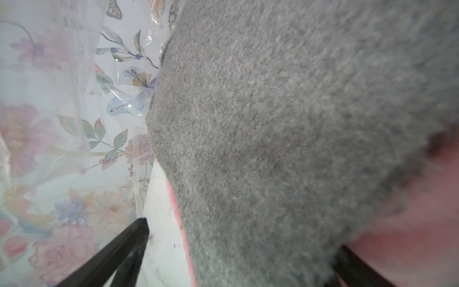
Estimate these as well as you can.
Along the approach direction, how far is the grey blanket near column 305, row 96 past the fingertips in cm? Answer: about 1.8 centimetres
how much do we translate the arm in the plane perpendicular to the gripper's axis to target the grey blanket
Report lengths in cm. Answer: 4.0 centimetres to the right, then 6.9 centimetres up
